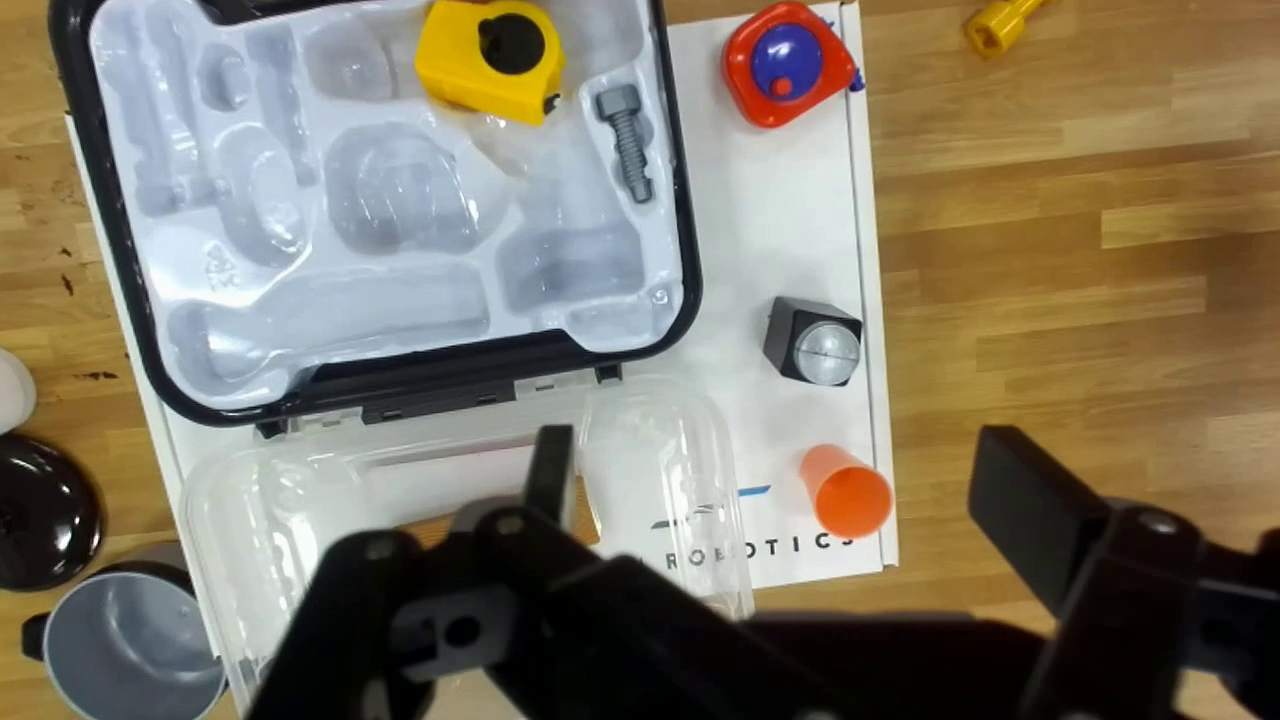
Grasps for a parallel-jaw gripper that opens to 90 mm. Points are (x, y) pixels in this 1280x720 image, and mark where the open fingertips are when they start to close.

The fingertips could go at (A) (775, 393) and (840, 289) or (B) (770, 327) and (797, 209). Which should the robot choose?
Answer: A

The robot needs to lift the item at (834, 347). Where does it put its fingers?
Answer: [[809, 283], [812, 400]]

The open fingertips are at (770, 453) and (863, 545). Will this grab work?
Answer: Yes

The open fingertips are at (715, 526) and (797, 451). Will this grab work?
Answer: No

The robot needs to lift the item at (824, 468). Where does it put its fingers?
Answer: [[796, 524], [871, 444]]

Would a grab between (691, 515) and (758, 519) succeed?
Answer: Yes

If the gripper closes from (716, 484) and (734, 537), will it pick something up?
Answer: No

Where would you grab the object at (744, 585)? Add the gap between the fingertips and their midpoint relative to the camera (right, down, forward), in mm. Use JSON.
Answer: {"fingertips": [[696, 508], [754, 513]], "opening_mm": 34, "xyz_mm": [49, 85, 425]}

